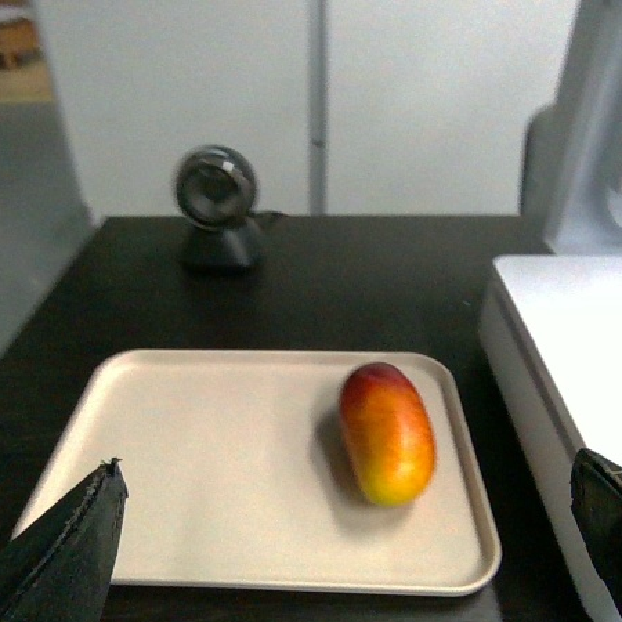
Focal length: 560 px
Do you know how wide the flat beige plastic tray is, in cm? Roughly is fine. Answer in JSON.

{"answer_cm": 30}

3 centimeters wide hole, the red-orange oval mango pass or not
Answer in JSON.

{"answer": false}

